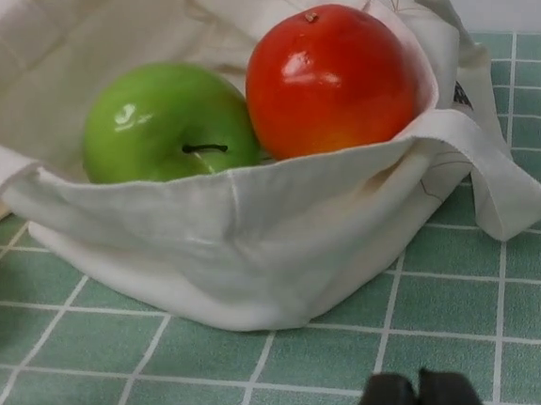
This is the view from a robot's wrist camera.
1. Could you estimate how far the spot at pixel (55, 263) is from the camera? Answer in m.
That's 0.407 m.
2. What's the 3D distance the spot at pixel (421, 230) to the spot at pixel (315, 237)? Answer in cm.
Roughly 10.2 cm.
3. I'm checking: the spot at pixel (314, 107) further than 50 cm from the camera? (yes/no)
No
